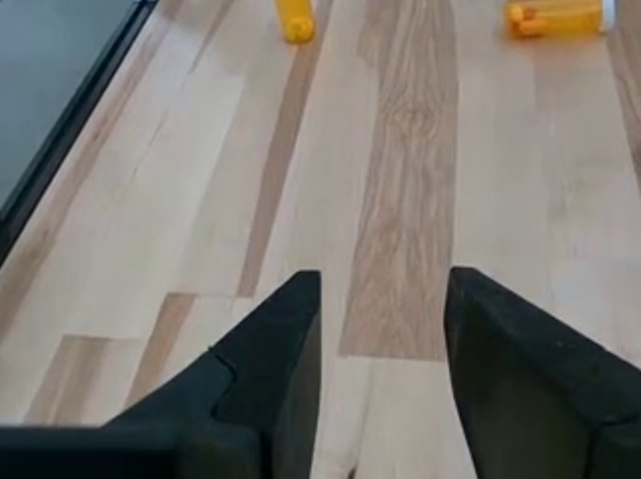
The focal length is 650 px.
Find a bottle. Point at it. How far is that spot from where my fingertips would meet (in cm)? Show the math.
Where the fingertips would meet: pixel (385, 297), depth ≈ 10.9 cm
Bottle: pixel (562, 14), depth ≈ 39.5 cm
Ahead = object depth − fingertip depth = 39.5 − 10.9 = 28.6 cm
Right of the fingertips ≈ 13.6 cm
Down from the fingertips ≈ -12.4 cm
Straight-line distance = √(ahead² + right² + down²) = √(28.6² + 13.6² + (-12.4)²) = 34.0 cm
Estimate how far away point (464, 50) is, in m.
0.411
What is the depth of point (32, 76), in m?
1.944
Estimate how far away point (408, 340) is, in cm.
27.7
